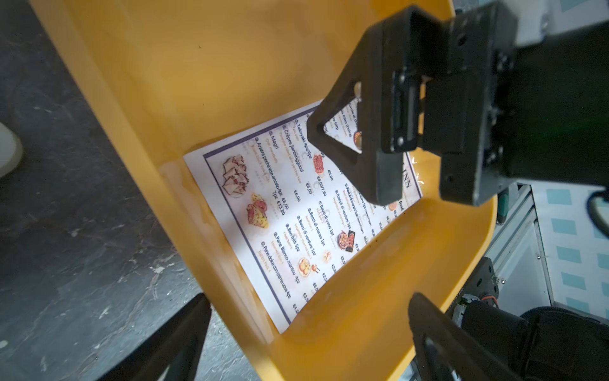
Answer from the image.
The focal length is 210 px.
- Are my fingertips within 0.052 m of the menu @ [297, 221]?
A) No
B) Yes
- A) No
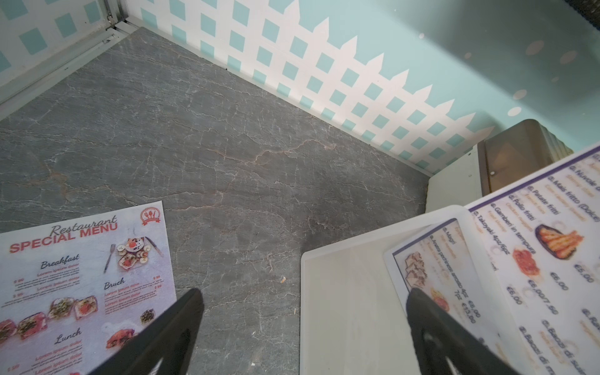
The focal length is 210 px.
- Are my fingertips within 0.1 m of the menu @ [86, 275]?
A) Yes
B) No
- B) No
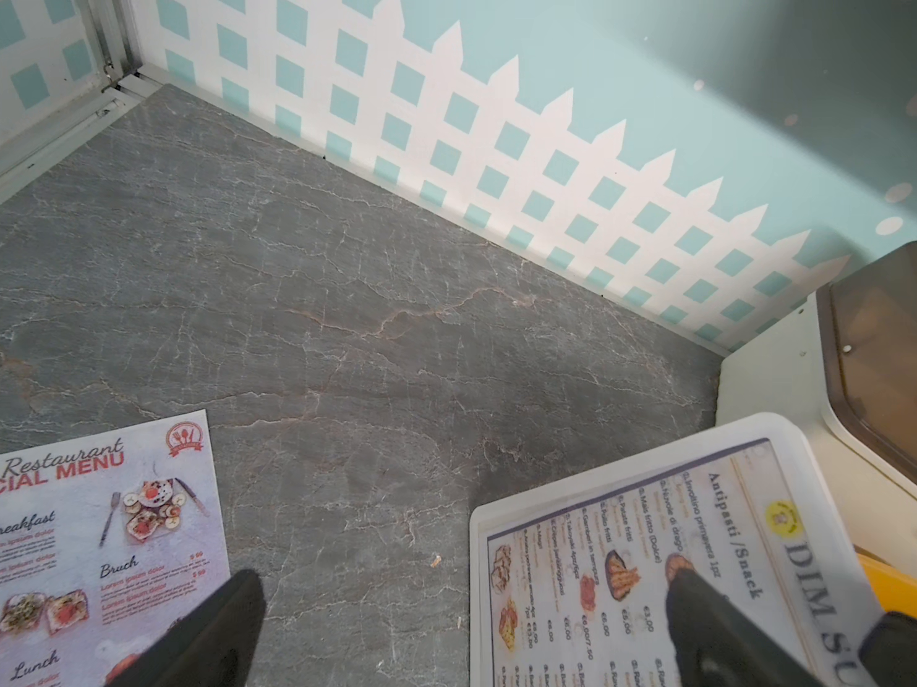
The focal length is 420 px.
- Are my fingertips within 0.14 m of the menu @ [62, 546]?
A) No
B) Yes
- A) No
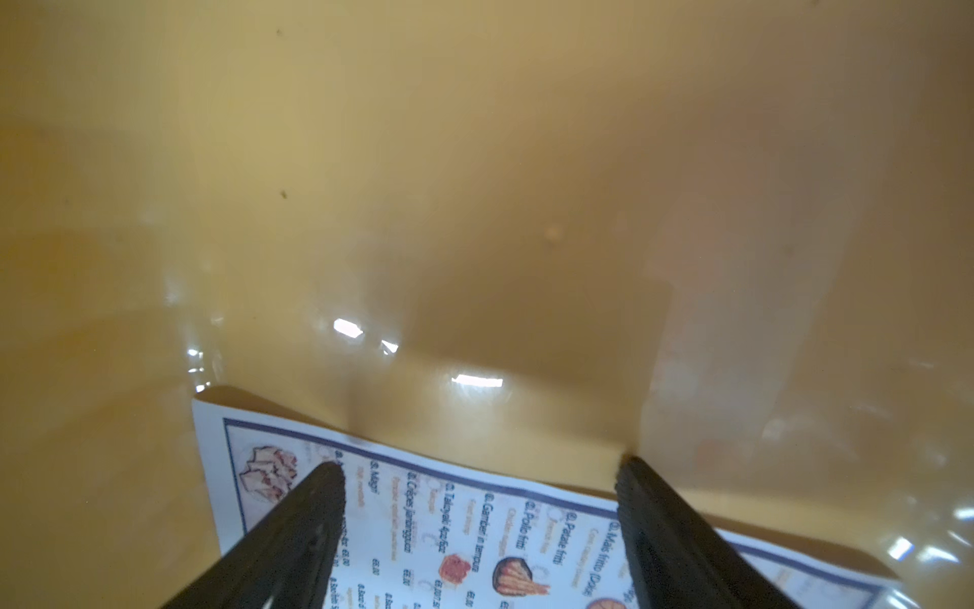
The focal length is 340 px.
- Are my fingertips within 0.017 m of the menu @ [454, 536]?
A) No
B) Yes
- A) No
